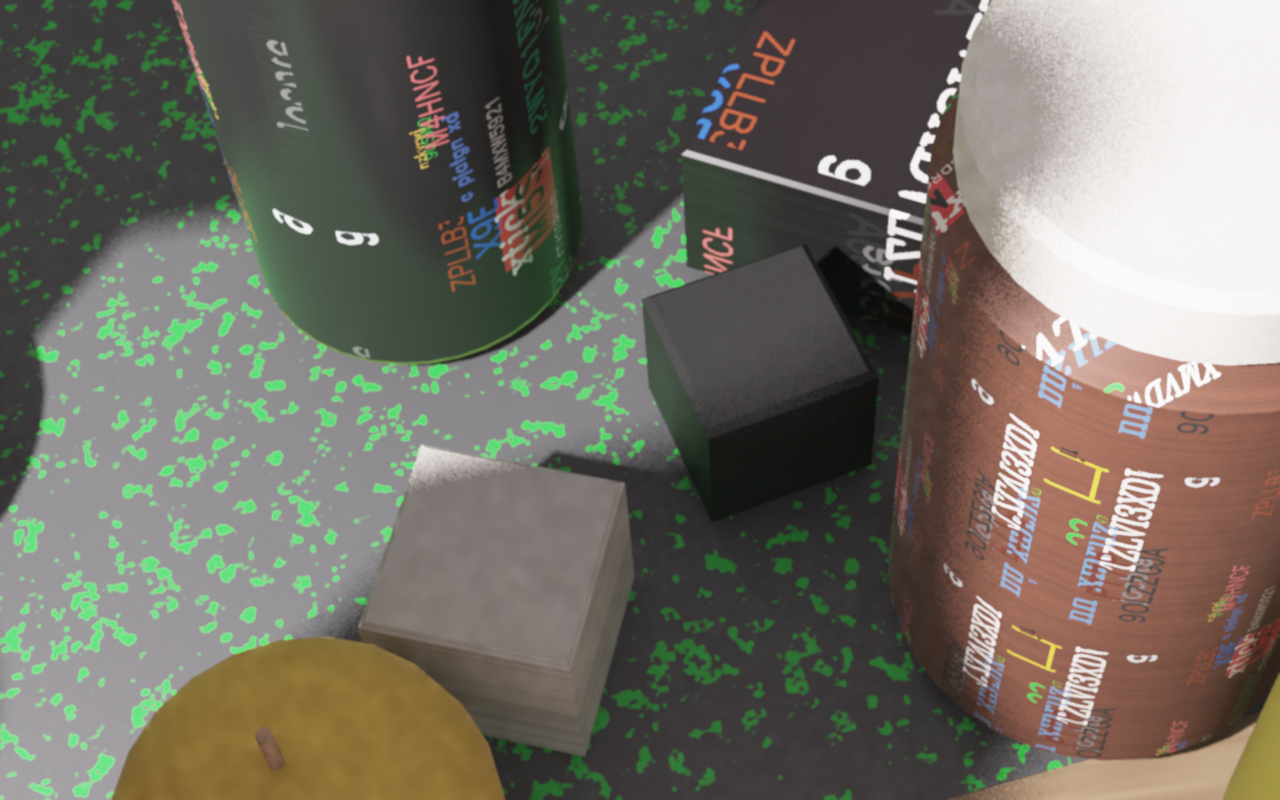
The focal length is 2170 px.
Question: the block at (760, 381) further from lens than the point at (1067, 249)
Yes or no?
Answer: yes

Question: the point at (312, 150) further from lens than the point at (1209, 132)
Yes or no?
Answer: yes

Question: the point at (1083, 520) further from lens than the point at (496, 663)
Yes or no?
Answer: no

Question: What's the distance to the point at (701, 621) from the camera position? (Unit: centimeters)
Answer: approximately 39.6 cm

